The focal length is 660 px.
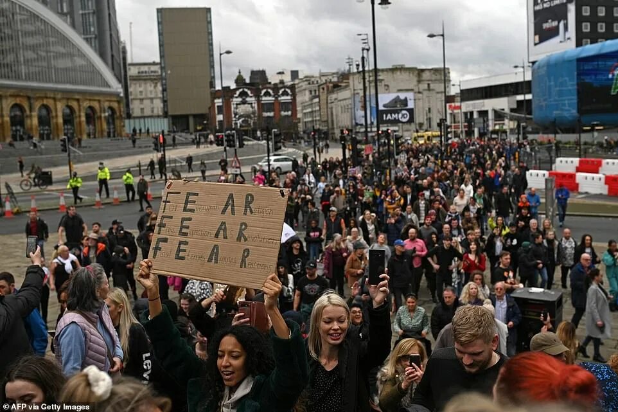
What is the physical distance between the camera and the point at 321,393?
3859 millimetres

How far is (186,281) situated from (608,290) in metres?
7.94

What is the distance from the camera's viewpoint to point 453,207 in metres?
14.5

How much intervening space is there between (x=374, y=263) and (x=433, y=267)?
26.1ft

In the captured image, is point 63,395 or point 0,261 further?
point 0,261

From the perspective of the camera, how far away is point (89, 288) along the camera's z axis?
4.49m

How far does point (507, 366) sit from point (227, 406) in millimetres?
1751

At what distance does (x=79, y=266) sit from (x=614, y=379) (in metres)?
9.41

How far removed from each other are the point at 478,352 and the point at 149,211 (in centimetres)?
1170

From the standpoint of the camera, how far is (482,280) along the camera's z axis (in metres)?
8.94

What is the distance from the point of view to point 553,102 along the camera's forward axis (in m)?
56.5

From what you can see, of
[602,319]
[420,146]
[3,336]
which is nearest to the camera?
[3,336]

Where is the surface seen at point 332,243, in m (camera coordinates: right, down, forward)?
(0.45, 0.71, 12.60)

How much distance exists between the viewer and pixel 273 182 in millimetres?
27703

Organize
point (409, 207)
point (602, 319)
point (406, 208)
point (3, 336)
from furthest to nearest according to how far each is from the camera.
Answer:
point (406, 208), point (409, 207), point (602, 319), point (3, 336)

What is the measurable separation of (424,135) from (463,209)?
2188 inches

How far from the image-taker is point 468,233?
1198 centimetres

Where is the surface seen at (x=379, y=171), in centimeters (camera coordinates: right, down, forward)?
(347, -167, 3219)

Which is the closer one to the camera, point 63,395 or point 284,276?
point 63,395

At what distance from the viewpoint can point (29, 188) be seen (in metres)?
43.2

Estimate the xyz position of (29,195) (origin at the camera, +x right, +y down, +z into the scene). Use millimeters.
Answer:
(-16756, -617, 39500)

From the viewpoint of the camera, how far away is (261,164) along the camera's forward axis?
1810 inches

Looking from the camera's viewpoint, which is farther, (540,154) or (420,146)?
(420,146)
